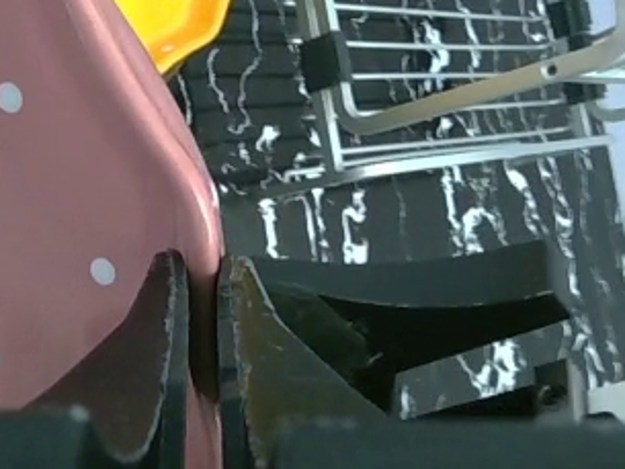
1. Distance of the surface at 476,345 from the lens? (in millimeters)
210 millimeters
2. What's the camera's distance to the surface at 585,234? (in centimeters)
78.2 centimeters
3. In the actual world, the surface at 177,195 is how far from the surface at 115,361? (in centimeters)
4.9 centimeters
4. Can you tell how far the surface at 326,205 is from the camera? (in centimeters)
54.4 centimeters
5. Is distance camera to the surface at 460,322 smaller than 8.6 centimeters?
no
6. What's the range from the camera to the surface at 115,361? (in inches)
3.5 inches
